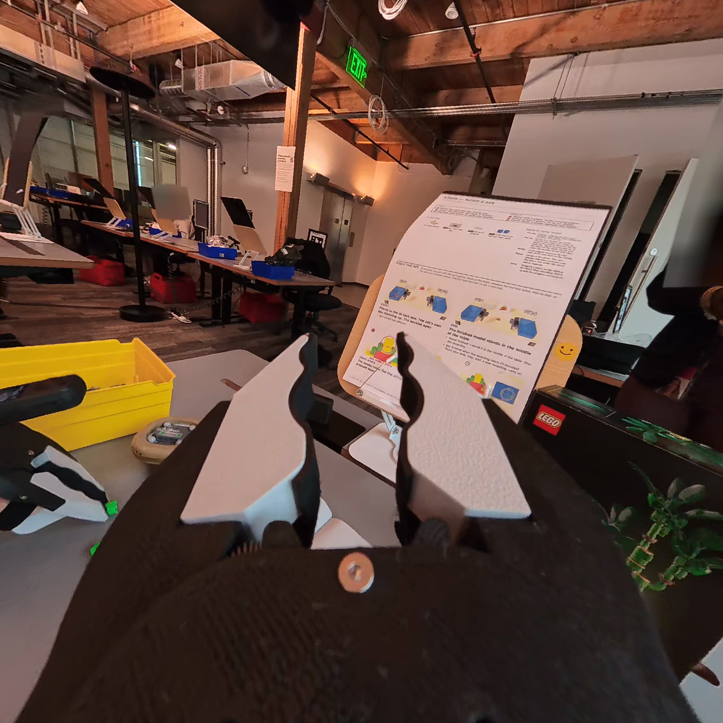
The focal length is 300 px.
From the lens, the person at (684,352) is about 77.7 cm away.
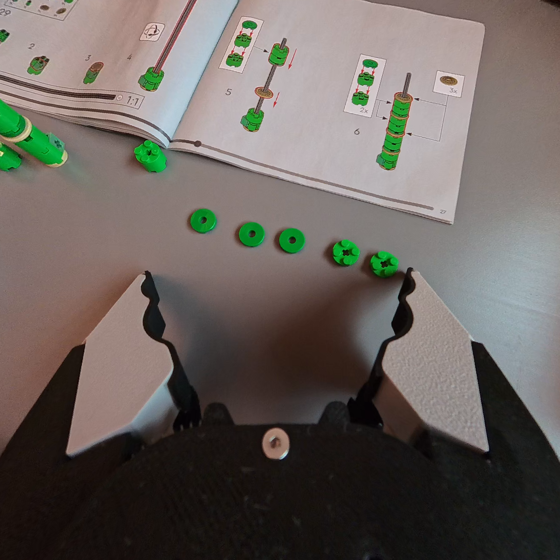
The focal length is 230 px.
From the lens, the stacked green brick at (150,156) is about 15.0 cm away.
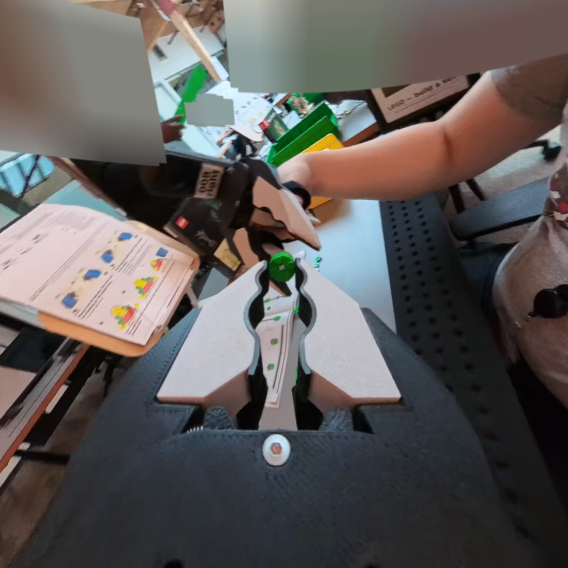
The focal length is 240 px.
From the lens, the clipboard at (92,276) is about 55.6 cm away.
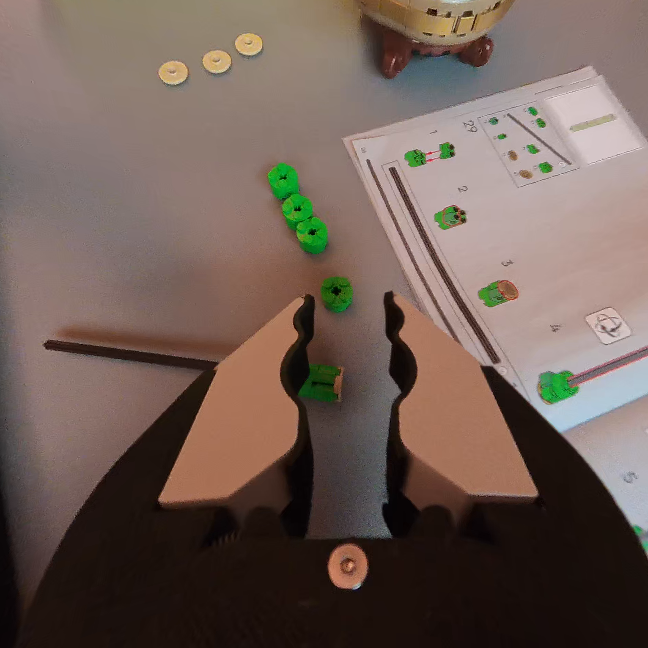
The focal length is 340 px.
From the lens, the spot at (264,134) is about 21.2 cm away.
